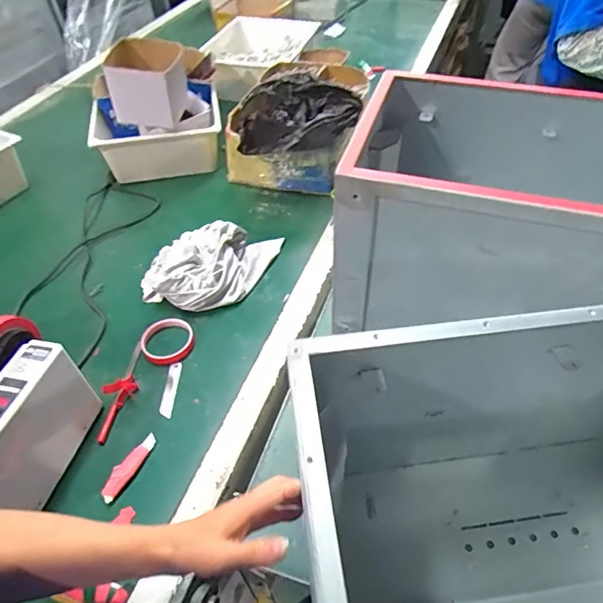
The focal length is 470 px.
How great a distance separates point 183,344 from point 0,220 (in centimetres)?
60.7

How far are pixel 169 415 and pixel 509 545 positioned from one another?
0.495 metres

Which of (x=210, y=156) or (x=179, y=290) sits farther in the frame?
(x=210, y=156)

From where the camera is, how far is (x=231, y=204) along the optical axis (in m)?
1.132

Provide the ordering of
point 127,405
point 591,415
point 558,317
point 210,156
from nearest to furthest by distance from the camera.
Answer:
point 558,317, point 591,415, point 127,405, point 210,156

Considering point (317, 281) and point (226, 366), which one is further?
point (317, 281)

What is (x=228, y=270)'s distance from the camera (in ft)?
2.726

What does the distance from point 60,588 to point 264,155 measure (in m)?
0.824

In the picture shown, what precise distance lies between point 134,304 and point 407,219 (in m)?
0.516

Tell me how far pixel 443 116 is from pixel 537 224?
0.321 m

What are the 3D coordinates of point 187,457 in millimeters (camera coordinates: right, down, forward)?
(-157, 216, 643)

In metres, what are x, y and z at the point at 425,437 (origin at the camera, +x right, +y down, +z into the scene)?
(0.154, 0.169, 0.568)

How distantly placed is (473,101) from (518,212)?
0.300 metres

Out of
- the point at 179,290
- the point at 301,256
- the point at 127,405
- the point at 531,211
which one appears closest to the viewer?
the point at 531,211

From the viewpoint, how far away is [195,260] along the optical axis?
32.76 inches

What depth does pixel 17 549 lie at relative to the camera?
0.333 metres

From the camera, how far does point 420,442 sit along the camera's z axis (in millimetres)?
576

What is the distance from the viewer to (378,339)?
1.280 feet

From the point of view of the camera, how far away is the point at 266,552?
1.084ft

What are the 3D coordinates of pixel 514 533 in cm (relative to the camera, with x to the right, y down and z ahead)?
(26.5, 28.9, 56.3)

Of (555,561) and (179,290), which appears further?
(179,290)

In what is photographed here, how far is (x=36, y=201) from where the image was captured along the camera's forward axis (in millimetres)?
1080

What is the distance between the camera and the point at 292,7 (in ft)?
6.220
